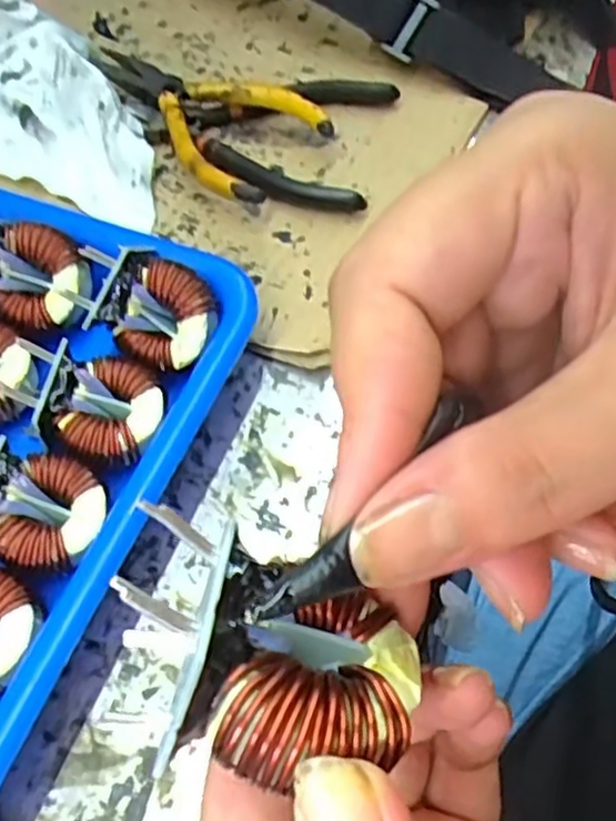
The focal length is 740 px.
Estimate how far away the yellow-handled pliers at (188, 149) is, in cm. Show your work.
Edges: (96, 67), (329, 118)
True span across the line of sight ≈ 11.3 cm
Span in the image = sqrt((329 - 96)^2 + (118 - 67)^2) = 239 px
Distance = focal length * true span / span in the image = 740 * 11.3 / 239 = 35.0 cm
